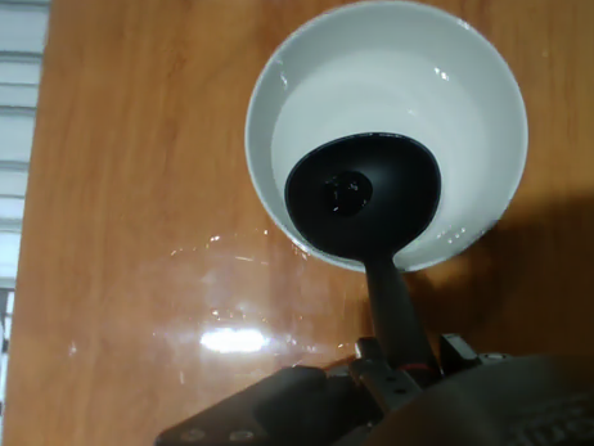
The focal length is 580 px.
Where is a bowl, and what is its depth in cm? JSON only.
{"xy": [386, 67], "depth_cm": 43.5}
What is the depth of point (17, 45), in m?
0.475
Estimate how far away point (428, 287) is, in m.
0.438
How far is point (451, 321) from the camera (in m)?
0.434
